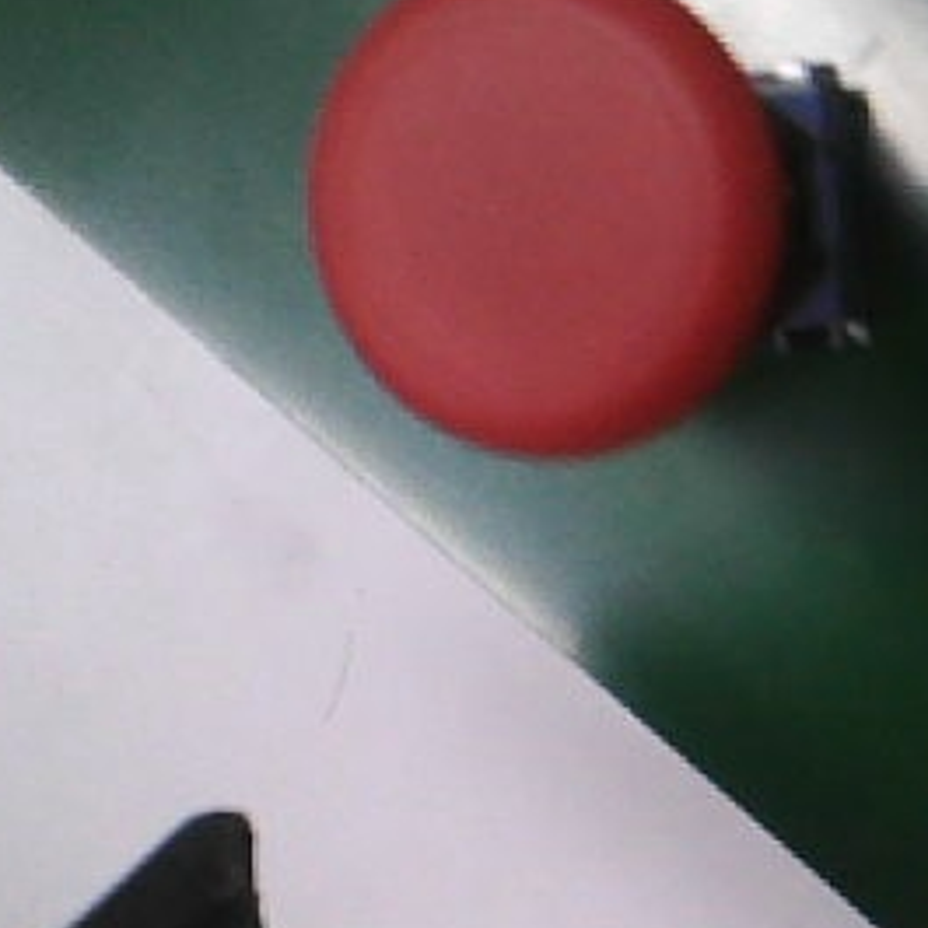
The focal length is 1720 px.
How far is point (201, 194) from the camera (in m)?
0.213
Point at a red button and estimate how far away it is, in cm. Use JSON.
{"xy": [544, 173], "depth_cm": 13.4}
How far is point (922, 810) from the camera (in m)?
0.204
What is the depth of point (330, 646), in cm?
29.5
